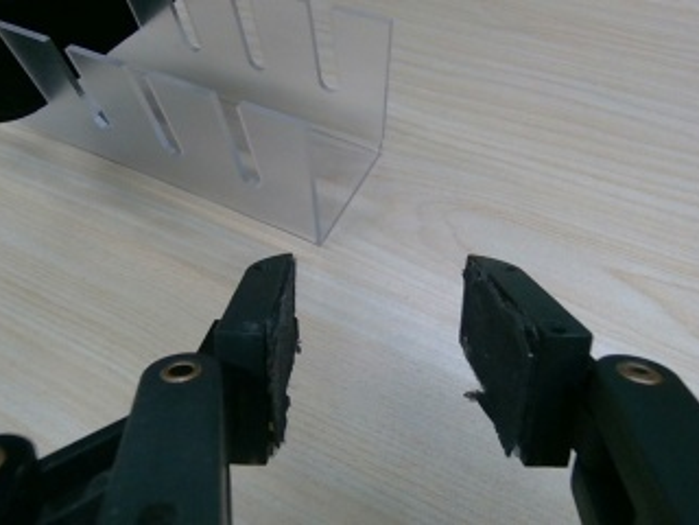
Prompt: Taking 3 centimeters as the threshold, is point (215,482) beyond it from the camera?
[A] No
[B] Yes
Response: [B]

